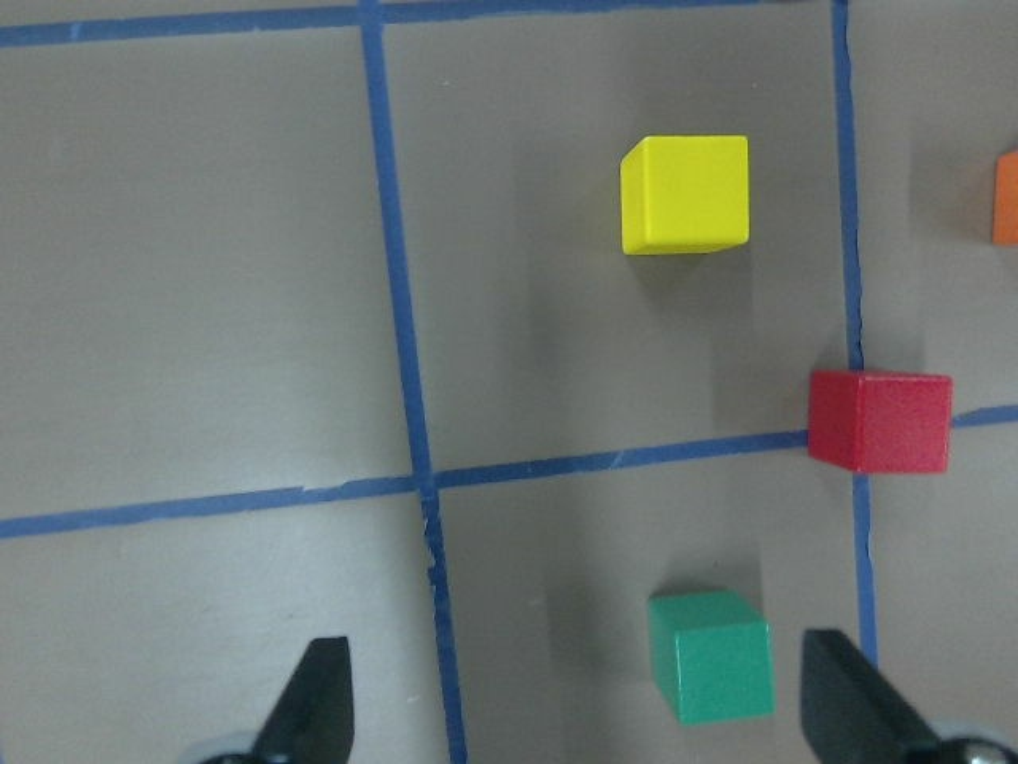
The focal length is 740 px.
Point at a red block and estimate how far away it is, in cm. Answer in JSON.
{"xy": [875, 420], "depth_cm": 36.0}
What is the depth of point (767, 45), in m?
0.376
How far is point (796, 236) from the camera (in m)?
0.393
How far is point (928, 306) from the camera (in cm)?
40.6
